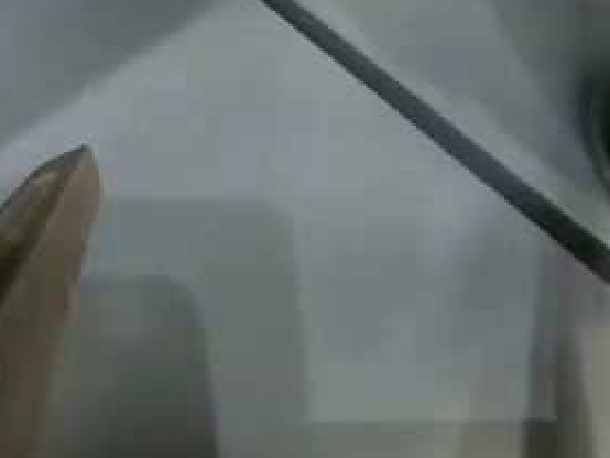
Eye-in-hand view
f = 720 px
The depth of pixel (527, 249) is 152 mm.
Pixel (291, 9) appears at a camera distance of 181 mm.
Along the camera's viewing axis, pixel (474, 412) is 135 mm out.
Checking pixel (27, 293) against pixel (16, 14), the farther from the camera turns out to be pixel (16, 14).
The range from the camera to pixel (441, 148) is 163 mm.
